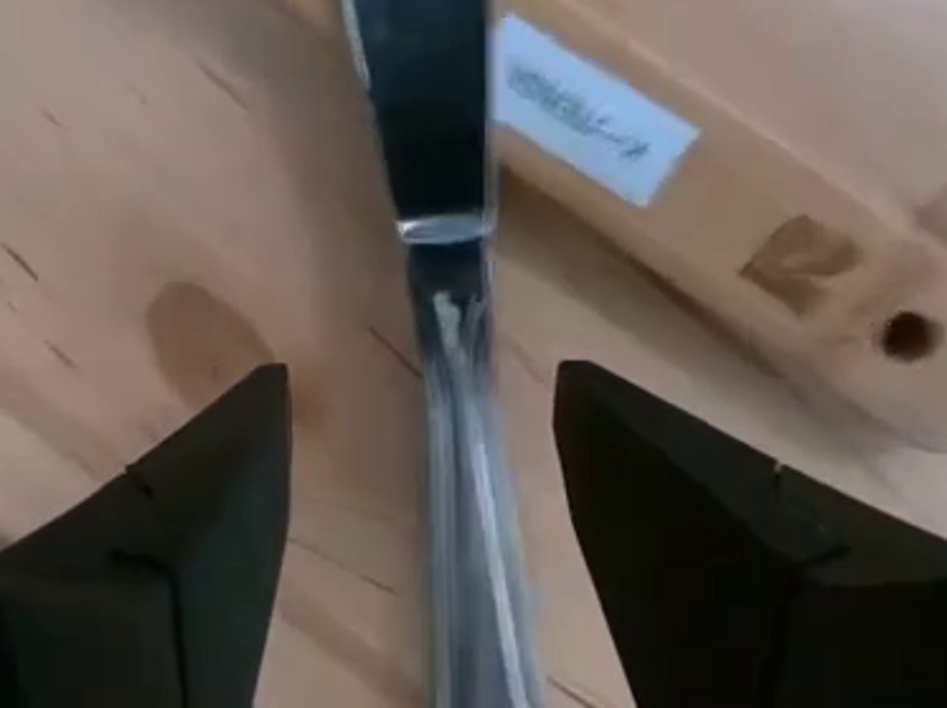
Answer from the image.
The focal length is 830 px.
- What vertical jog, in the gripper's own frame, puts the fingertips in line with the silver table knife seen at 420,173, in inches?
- Up 1.1 in
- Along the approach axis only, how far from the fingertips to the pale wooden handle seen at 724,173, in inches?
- Approximately 0.3 in
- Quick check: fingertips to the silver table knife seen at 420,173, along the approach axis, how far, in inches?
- Approximately 0.3 in
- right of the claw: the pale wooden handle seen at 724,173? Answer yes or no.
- Yes
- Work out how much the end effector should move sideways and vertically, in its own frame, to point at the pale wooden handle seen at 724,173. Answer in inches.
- Right 1.5 in, up 1.1 in
